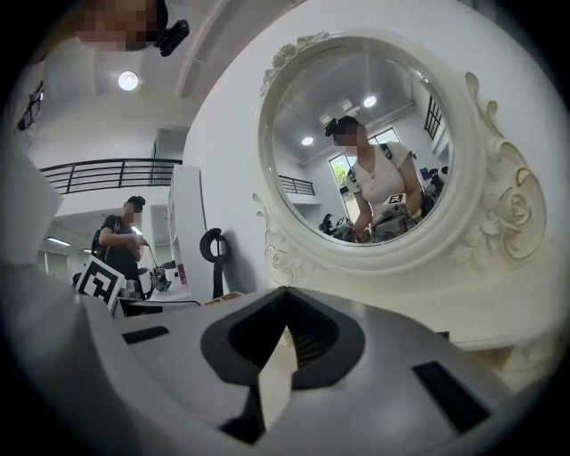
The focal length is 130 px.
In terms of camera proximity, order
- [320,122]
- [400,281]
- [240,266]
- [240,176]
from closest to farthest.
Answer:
[400,281], [320,122], [240,176], [240,266]

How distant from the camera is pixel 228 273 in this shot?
824mm

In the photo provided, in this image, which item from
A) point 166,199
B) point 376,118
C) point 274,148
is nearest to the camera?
point 376,118

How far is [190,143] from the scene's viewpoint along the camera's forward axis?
71.45 inches

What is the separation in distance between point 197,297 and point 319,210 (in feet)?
3.87

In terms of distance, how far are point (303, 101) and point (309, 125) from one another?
95 millimetres

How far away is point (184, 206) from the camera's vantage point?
3.398ft

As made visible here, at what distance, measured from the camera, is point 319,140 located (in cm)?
31.4

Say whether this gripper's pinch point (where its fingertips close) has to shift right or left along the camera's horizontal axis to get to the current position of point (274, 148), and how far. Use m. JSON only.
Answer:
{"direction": "left", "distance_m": 0.036}

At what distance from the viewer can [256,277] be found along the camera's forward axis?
57.9cm

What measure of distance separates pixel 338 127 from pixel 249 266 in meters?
0.63

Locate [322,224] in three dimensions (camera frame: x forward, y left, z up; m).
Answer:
(0.325, -0.086, -0.001)

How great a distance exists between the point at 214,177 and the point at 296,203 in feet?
2.60

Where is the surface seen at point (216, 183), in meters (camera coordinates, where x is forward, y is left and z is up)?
(0.833, 0.480, 0.283)

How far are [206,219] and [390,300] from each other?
1.30m

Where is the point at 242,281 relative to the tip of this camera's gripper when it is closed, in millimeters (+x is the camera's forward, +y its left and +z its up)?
(580, 240, -261)

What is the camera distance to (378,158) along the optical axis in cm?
22.7

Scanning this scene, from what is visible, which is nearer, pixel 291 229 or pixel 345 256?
pixel 345 256

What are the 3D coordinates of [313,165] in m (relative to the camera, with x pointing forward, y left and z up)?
(0.334, -0.066, 0.156)

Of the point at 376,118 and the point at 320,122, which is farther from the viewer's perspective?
the point at 320,122

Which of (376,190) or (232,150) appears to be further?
(232,150)

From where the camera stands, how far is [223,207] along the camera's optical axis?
2.508 feet

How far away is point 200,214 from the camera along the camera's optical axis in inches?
44.23

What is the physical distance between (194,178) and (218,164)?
60.6cm

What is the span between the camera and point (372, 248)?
219 millimetres

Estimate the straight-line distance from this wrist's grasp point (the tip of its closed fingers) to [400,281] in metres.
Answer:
0.22

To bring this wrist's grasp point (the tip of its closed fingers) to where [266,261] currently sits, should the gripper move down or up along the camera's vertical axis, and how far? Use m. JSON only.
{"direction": "down", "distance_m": 0.068}
